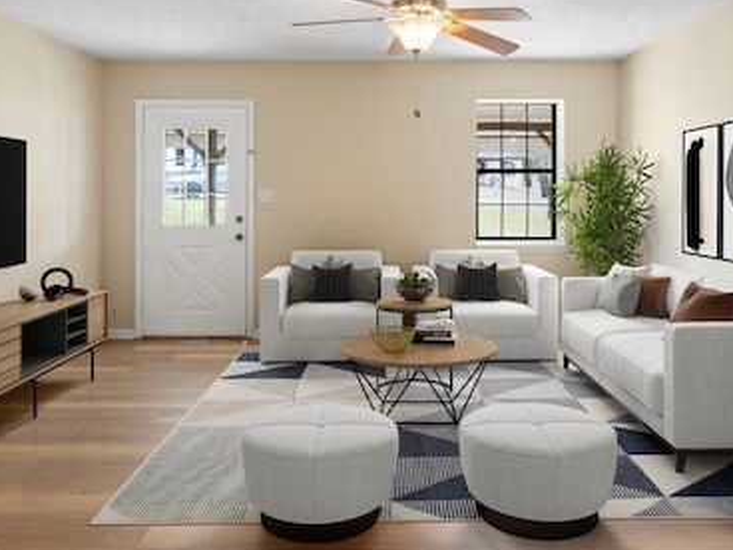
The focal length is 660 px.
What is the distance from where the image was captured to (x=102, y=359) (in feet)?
18.5

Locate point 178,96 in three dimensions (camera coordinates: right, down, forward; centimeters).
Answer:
(-178, -169, 618)

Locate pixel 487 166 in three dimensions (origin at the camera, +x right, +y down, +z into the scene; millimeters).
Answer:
(1201, -1091, 6541)

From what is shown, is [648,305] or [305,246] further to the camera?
[305,246]

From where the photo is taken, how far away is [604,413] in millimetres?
4171

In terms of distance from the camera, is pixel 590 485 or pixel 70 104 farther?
pixel 70 104

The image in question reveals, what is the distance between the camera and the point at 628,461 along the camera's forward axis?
136 inches

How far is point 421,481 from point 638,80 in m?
4.28

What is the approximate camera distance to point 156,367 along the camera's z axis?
536cm

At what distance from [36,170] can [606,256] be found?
4676 millimetres

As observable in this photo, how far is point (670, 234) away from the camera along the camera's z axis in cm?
532

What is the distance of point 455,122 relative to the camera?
6172 millimetres

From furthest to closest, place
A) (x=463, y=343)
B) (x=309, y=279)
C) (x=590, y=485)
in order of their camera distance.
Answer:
(x=309, y=279), (x=463, y=343), (x=590, y=485)

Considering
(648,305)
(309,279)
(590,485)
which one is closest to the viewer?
(590,485)

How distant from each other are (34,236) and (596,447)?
4292 millimetres

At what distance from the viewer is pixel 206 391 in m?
4.70

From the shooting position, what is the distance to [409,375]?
194 inches

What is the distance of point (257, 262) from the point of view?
6.34 m

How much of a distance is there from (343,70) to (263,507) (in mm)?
4468

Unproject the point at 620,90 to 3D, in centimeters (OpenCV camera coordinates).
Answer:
(240, -175, 613)

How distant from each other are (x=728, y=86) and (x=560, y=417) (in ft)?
9.27

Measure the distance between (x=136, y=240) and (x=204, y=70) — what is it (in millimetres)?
1729

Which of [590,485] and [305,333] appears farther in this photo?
[305,333]
